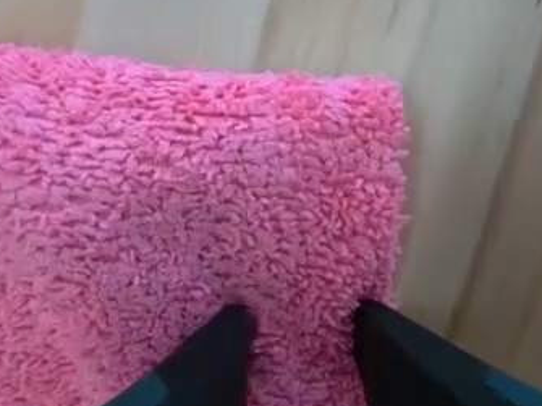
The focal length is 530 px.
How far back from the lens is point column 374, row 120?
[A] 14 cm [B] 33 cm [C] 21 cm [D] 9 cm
D
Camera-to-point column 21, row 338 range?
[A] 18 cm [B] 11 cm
B
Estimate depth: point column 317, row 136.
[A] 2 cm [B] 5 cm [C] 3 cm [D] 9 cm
D
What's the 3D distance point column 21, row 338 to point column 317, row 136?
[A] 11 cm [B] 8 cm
B
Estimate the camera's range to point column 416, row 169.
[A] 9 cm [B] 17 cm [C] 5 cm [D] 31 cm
A
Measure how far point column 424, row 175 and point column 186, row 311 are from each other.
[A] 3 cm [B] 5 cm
B
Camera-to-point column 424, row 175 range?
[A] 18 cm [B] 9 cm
B
